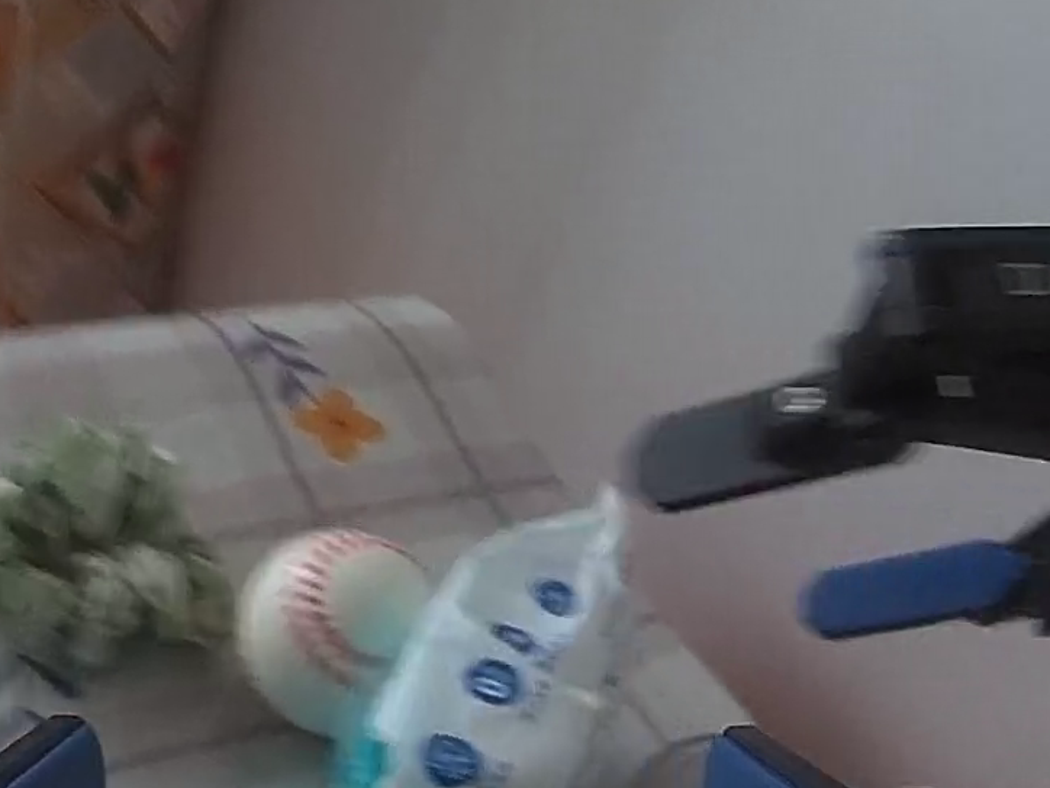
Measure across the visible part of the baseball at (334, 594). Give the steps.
Actual size ≈ 5.3 cm
Edges: (267, 704), (372, 534)
Size in the image = √((372 − 267)² + (704 − 534)²) = 200 px
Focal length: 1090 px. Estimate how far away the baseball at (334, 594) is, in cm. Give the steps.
Distance from the camera = focal length × actual size / size in the image = 1090 × 5.3 / 200 = 28.9 cm
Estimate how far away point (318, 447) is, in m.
0.39
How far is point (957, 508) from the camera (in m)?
0.40
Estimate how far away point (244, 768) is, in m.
0.29
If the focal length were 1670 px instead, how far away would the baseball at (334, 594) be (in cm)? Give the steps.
Distance from the camera = focal length × actual size / size in the image = 1670 × 5.3 / 200 = 44.3 cm
